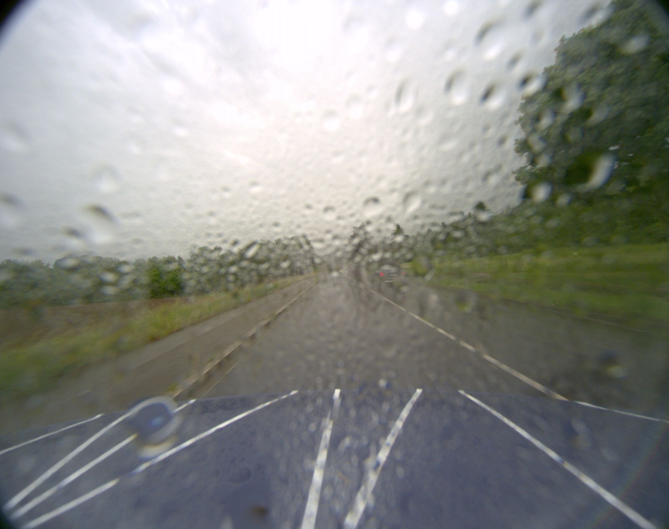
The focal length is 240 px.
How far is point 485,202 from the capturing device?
235ft

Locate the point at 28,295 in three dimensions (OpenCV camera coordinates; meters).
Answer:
(-86.67, 8.74, 69.40)

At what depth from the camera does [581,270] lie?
16732 mm

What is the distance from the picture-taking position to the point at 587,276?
1308 centimetres

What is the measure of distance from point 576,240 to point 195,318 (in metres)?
76.9

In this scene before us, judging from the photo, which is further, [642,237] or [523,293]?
[642,237]

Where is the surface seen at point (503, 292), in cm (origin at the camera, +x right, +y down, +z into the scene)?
(754, 124, 1071)

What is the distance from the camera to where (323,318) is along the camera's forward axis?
25.4 ft

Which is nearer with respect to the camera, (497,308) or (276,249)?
(497,308)

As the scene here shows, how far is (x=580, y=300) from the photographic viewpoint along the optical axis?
6597 mm

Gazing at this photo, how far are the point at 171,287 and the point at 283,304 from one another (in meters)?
69.7

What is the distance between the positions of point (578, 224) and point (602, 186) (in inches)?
2441

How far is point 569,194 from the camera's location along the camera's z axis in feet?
41.7

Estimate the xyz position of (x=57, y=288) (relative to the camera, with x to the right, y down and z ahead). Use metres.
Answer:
(-81.69, 7.20, 72.23)

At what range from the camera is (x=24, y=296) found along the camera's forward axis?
71.2 m

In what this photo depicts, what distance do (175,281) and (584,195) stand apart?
78.3 meters

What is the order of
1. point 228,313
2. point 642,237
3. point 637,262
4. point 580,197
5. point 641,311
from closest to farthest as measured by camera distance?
point 641,311 → point 228,313 → point 580,197 → point 637,262 → point 642,237

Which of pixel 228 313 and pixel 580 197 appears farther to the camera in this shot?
pixel 580 197

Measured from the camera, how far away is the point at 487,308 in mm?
10029

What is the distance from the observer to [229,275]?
5389 centimetres

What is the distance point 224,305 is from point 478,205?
268 ft

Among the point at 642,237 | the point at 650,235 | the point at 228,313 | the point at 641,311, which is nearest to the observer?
the point at 641,311

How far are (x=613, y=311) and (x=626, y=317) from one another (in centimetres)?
37
